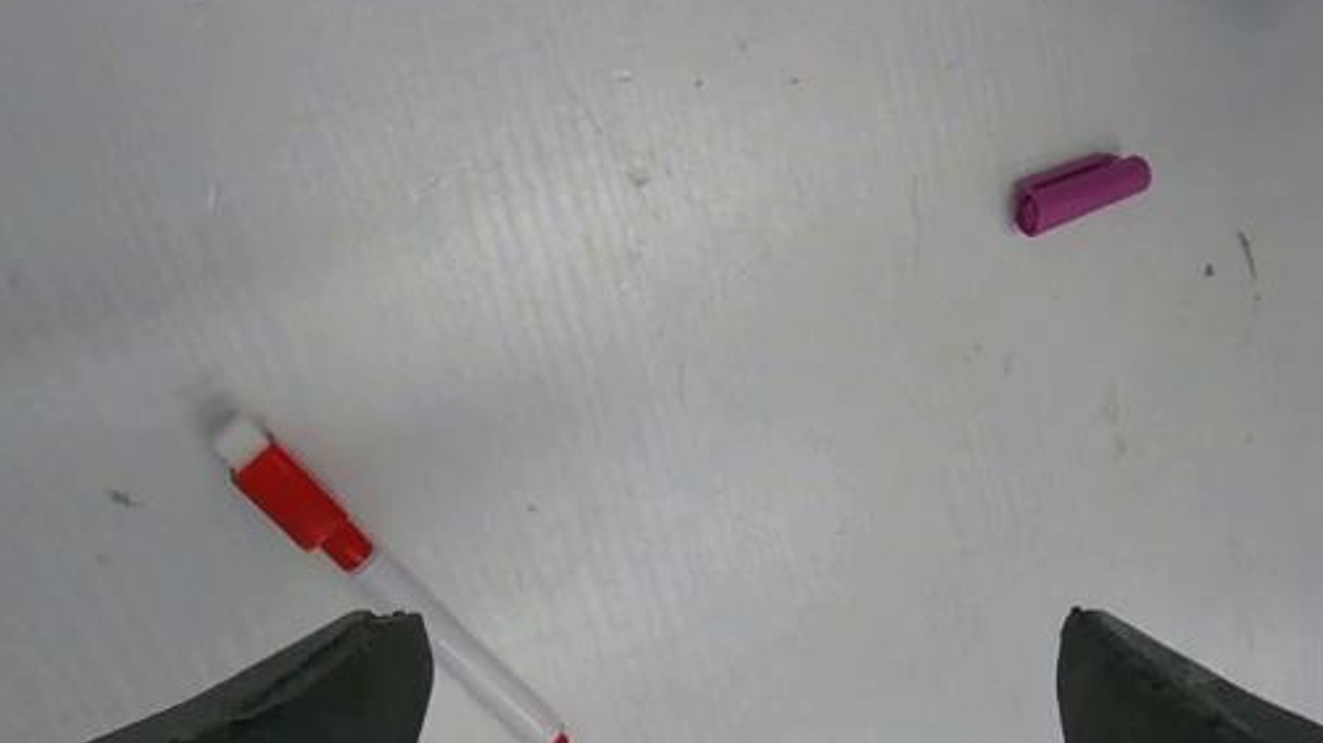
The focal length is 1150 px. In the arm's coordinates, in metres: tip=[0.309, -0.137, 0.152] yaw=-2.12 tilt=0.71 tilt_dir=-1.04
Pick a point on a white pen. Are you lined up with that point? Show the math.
White pen: at (275, 480)
Going straight down, the gripper lands at: (525, 416)
Error right in the picture ~ -0.056 m
Error up in the picture ~ -0.007 m
Picture right, in the arm's axes = (cos(yaw), sin(yaw)) = (cos(-2.12), sin(-2.12)) = (-0.522, -0.853)
Picture up, in the arm's axes = (-sin(yaw), cos(yaw)) = (0.853, -0.522)
Move = error right * picture right + error up * picture up = -0.056 * (-0.522, -0.853) + (-0.007) * (0.853, -0.522) = (0.023, 0.051) m
New position = tip + move = (0.309, -0.137) + (0.023, 0.051) = (0.332, -0.086) m
Length of the move = sqrt(0.023**2 + 0.051**2) = 0.056 m
Lined up (within 0.02 m)? 0.056 >= 0.02, so no
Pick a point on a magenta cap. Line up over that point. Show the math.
Magenta cap: at (1105, 177)
Going straight down, the gripper lands at: (525, 416)
Error right in the picture ~ 0.164 m
Error up in the picture ~ 0.054 m
Picture right, in the arm's axes = (cos(yaw), sin(yaw)) = (cos(-2.12), sin(-2.12)) = (-0.522, -0.853)
Picture up, in the arm's axes = (-sin(yaw), cos(yaw)) = (0.853, -0.522)
Move = error right * picture right + error up * picture up = 0.164 * (-0.522, -0.853) + 0.054 * (0.853, -0.522) = (-0.040, -0.168) m
New position = tip + move = (0.309, -0.137) + (-0.040, -0.168) = (0.269, -0.305) m
Length of the move = sqrt((-0.040)**2 + (-0.168)**2) = 0.173 m
Lined up before the move (within 0.02 m)? 0.173 >= 0.02, so no
